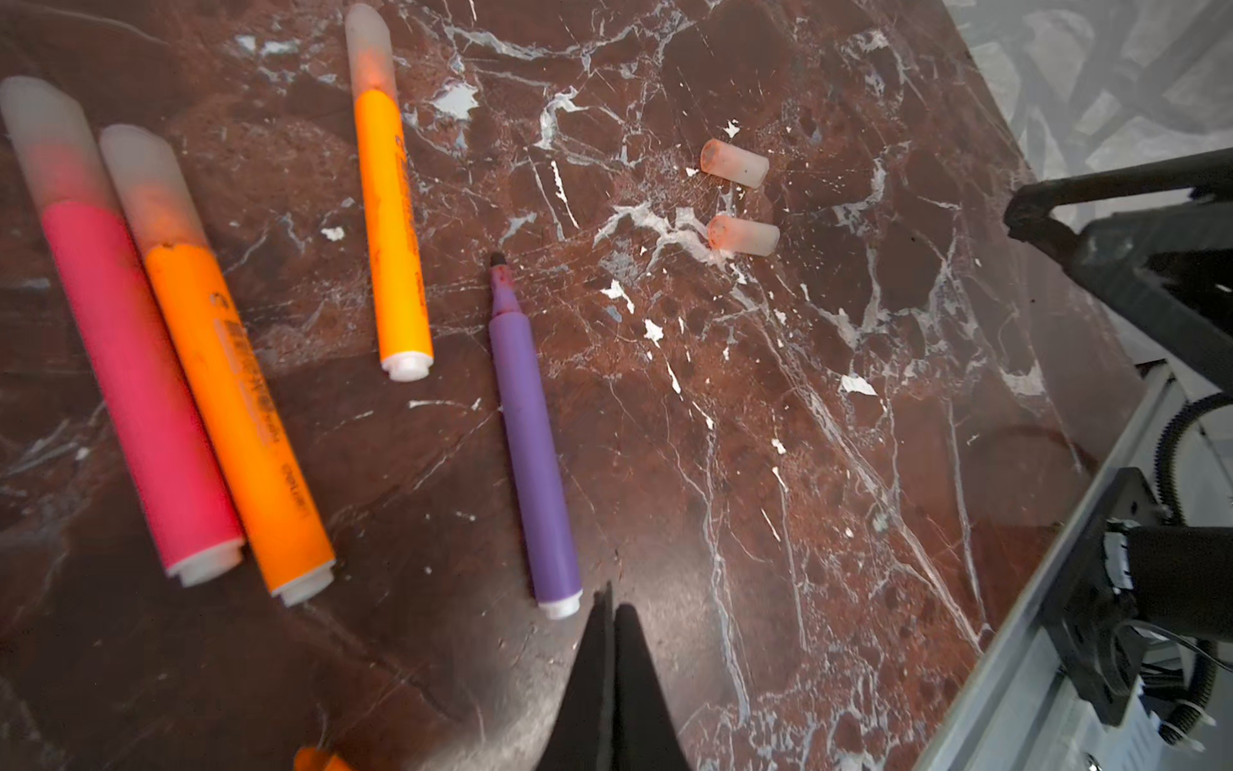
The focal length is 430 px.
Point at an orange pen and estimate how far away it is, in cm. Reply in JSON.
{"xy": [276, 507], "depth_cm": 11.5}
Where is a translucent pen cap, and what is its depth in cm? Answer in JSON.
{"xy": [143, 167], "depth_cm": 12.3}
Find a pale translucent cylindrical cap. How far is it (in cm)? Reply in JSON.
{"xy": [725, 162], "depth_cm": 23.1}
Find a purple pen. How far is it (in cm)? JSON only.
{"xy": [524, 408], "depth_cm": 15.0}
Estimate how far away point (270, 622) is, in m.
0.119
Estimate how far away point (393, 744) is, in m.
0.124
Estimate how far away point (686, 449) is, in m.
0.189
